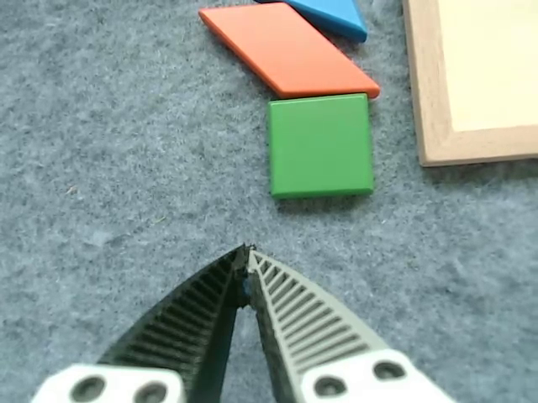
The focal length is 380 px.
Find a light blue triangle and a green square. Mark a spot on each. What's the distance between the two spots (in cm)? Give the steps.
Light blue triangle: pixel (339, 17), depth ≈ 13.5 cm
Green square: pixel (320, 140), depth ≈ 13.0 cm
Offset in the image plane ≈ 4.5 cm
Depth offset = 13.5 - 13.0 = 0.5 cm
Total distance = √(offset in the image plane² + depth offset²) = √(4.5² + 0.5²) = 4.5 cm
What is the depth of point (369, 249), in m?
0.133
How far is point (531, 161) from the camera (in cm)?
12.8
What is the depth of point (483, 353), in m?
0.122
